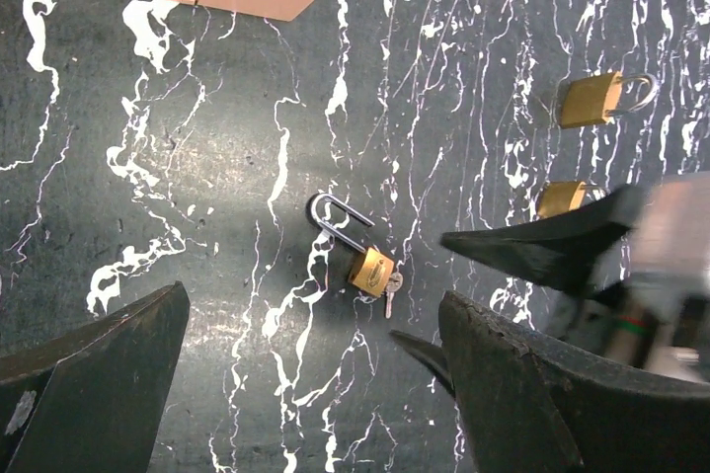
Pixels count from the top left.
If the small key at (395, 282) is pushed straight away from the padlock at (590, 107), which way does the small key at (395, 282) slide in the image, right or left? left
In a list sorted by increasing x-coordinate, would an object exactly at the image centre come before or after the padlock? before
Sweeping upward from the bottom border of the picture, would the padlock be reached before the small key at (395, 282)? no
